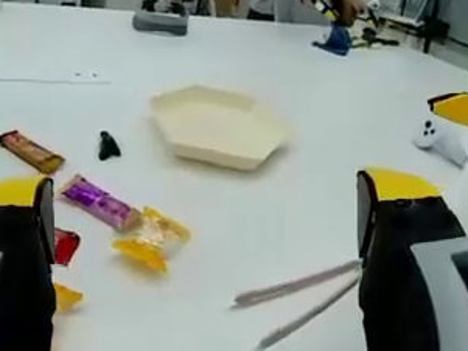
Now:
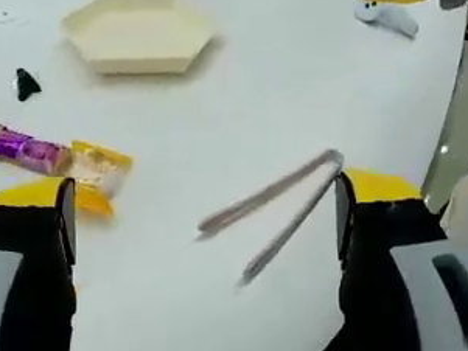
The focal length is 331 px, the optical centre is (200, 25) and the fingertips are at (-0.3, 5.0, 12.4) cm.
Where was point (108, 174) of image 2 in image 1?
[170, 241]
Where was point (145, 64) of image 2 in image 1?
[218, 156]
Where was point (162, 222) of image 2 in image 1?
[206, 289]
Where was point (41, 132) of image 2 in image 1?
[116, 192]
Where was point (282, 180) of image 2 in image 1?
[311, 277]
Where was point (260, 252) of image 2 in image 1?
[279, 328]
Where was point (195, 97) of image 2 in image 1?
[257, 194]
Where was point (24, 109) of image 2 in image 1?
[102, 167]
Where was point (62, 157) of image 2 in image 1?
[132, 218]
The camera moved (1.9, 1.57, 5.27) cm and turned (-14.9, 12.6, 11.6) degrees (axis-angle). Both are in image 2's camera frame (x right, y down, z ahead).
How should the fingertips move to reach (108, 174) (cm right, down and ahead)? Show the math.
In image 1: (170, 241)
Lens distortion: too large to triangulate
Depth ≈ 22.7 cm
Right of the camera ≈ -7.1 cm
Down from the camera ≈ 11.4 cm
From the fingertips = (right, down, depth) - fingertips = (-7.1, 11.4, 22.7) - (-0.3, 5.0, 12.4) = (-6.8, 6.4, 10.3) cm
Would closing now pinch that exact spot? no
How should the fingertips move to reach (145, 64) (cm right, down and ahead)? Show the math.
In image 1: (218, 156)
Lens distortion: too large to triangulate
Depth ≈ 35.5 cm
Right of the camera ≈ -6.0 cm
Down from the camera ≈ 4.3 cm
From the fingertips = (right, down, depth) - fingertips = (-6.0, 4.3, 35.5) - (-0.3, 5.0, 12.4) = (-5.7, -0.7, 23.1) cm
Would closing now pinch that exact spot? no
